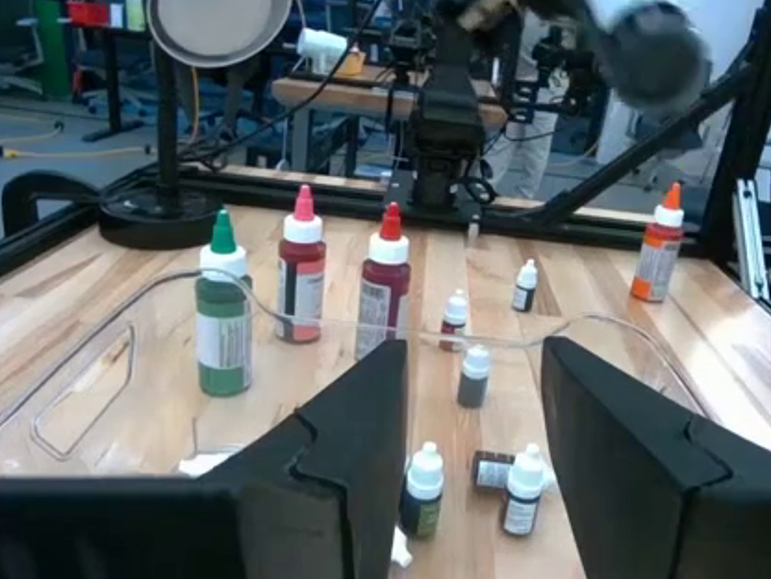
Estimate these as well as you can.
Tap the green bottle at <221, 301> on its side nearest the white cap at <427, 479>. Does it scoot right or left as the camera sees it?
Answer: left
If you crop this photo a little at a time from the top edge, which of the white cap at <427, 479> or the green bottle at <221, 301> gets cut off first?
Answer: the green bottle
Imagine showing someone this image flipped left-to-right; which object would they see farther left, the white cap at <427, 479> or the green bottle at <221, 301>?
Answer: the white cap
